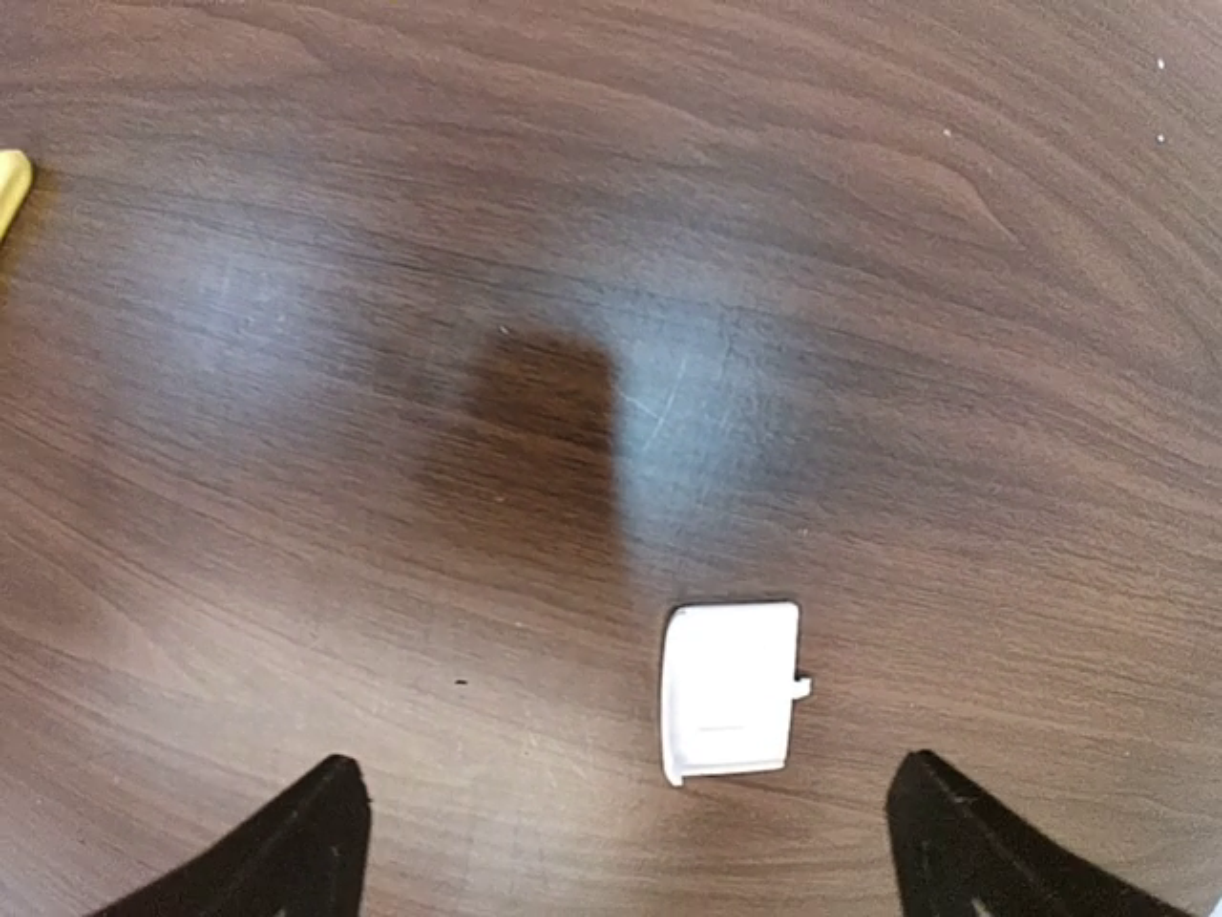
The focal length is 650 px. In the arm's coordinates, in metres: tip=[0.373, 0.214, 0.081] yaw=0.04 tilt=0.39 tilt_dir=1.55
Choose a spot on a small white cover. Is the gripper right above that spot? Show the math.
Small white cover: at (732, 688)
Going straight down, the gripper lands at: (623, 661)
Error right in the picture ~ 0.028 m
Error up in the picture ~ -0.007 m
Picture right, in the arm's axes = (cos(yaw), sin(yaw)) = (cos(0.04), sin(0.04)) = (0.999, 0.040)
Picture up, in the arm's axes = (-sin(yaw), cos(yaw)) = (-0.040, 0.999)
Move = error right * picture right + error up * picture up = 0.028 * (0.999, 0.040) + (-0.007) * (-0.040, 0.999) = (0.028, -0.006) m
New position = tip + move = (0.373, 0.214) + (0.028, -0.006) = (0.401, 0.208) m
Distance to move = sqrt(0.028**2 + (-0.006)**2) = 0.029 m
Lined up (within 0.02 m)? 0.029 >= 0.02, so no
